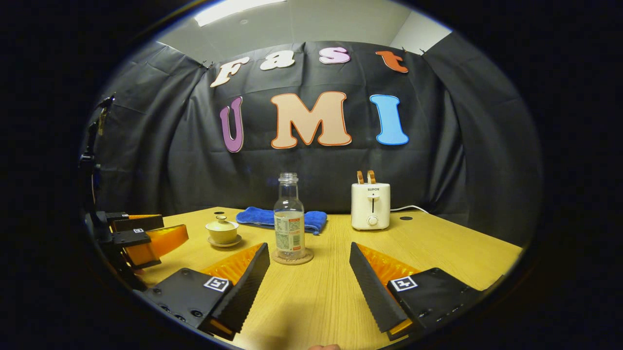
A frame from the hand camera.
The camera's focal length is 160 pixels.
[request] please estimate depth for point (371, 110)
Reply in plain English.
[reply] Approximately 27.7 in.
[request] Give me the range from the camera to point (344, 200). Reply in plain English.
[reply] Close to 29.4 in.
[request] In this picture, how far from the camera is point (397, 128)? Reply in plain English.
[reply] 27.0 in or so.
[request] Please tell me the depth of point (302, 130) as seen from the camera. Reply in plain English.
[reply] The camera is 29.5 in from point (302, 130).
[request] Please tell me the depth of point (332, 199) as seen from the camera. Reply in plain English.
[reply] About 29.7 in from the camera.
